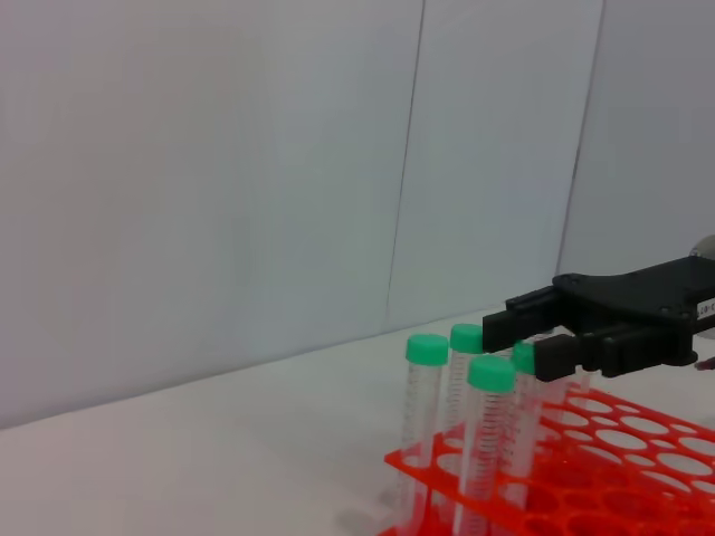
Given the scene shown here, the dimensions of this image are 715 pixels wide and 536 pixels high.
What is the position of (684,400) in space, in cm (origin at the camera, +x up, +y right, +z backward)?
(-12.0, 30.9, -63.7)

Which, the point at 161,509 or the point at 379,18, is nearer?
the point at 161,509

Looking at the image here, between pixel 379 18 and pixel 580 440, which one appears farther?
pixel 379 18

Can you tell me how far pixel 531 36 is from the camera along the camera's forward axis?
0.794 meters

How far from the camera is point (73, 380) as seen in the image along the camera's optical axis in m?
0.479

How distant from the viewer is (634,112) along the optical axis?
0.902 meters

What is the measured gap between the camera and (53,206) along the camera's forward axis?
0.440m

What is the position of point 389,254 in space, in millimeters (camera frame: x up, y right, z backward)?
(17, 41, -703)

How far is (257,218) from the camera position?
0.564 m

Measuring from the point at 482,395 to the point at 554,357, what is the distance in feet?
0.142

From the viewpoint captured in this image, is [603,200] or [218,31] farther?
[603,200]

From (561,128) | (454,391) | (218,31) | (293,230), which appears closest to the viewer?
(454,391)

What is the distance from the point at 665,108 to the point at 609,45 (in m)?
0.116

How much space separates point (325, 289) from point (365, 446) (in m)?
0.206

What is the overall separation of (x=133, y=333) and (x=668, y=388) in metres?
0.498

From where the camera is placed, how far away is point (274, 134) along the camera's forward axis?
55.5 centimetres

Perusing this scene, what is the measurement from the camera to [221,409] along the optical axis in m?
0.503

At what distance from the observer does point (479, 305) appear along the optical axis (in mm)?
858

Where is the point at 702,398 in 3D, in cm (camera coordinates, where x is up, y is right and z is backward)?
(-12.0, 33.1, -64.5)

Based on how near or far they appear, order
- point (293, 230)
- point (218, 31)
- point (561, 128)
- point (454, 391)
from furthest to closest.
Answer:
point (561, 128) → point (293, 230) → point (218, 31) → point (454, 391)

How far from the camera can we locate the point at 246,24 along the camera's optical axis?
0.511 meters

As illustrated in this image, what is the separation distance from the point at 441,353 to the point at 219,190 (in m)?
0.268

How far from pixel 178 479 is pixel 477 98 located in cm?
52.3
